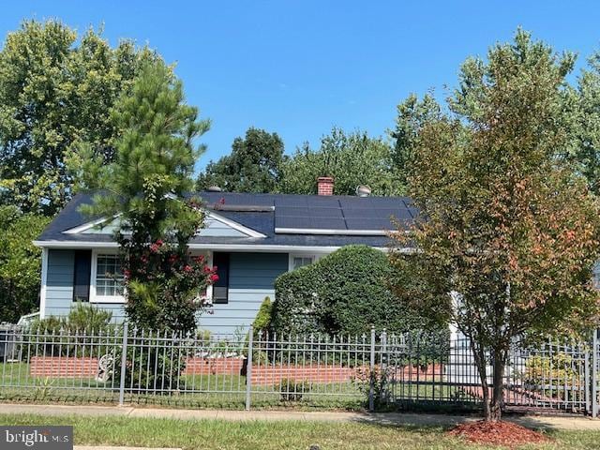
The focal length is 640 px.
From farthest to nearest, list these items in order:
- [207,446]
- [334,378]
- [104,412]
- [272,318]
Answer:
[272,318] → [334,378] → [104,412] → [207,446]

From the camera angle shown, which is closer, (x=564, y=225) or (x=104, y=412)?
(x=564, y=225)

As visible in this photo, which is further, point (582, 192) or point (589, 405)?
point (589, 405)

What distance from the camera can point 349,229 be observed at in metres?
17.5

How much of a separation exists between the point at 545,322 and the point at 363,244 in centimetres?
848

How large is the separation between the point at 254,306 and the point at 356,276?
129 inches

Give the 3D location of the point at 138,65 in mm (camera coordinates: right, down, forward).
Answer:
(-8314, -8218, 33031)

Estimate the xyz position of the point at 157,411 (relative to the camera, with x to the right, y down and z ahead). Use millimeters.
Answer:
(-2222, 2892, 9984)

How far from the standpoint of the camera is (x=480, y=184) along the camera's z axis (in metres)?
8.21

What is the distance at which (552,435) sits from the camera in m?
8.86

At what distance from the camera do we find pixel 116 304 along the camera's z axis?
1647 cm

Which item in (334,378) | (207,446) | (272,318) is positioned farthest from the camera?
(272,318)

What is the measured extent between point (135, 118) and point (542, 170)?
711 cm

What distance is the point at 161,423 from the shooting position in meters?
8.88

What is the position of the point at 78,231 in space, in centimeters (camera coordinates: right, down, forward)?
(-572, 16, 1658)

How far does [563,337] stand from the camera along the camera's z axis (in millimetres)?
8570

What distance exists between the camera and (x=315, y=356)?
44.8 ft

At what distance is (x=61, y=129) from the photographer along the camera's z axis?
106 ft

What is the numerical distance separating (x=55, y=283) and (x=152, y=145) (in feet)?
23.1

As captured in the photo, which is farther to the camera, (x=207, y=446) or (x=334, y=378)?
(x=334, y=378)

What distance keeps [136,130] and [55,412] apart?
4.93 m

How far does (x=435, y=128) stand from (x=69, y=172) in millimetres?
27015

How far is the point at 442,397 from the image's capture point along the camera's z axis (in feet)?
35.3
